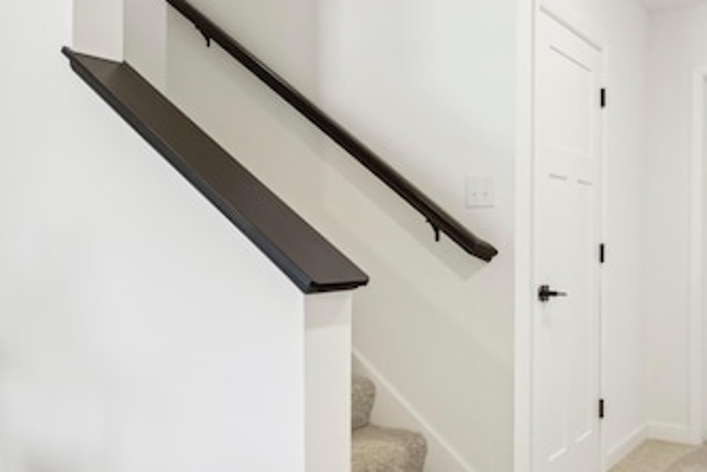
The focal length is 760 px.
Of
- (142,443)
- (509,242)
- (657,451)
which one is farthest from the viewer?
(657,451)

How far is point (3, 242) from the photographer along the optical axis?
7.80 feet

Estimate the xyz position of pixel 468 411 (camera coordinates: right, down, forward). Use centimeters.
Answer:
(41, 62, 263)

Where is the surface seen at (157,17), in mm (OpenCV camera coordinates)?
(-889, -1000, 3541)

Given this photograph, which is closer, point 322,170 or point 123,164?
point 123,164

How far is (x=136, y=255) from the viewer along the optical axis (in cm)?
197

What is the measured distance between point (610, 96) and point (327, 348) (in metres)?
2.31

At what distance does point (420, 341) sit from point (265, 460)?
1.16 meters

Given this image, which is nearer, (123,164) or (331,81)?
(123,164)

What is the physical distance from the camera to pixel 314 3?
10.2 ft

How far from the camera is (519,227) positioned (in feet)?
8.42

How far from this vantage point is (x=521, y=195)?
2.58 metres

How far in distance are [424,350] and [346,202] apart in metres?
0.66

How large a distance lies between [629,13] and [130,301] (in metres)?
2.85

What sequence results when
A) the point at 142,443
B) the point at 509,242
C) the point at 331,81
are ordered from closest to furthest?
the point at 142,443 < the point at 509,242 < the point at 331,81

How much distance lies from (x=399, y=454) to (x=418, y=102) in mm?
1256

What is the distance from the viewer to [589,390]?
10.5 ft

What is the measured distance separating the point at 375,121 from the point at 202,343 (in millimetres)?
1338

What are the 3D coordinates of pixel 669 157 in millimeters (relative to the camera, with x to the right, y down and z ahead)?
(1676, -414, 3878)

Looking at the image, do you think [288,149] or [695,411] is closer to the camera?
[288,149]

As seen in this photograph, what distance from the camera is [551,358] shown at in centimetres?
283

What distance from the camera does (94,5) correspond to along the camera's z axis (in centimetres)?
222

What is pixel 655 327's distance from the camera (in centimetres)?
390
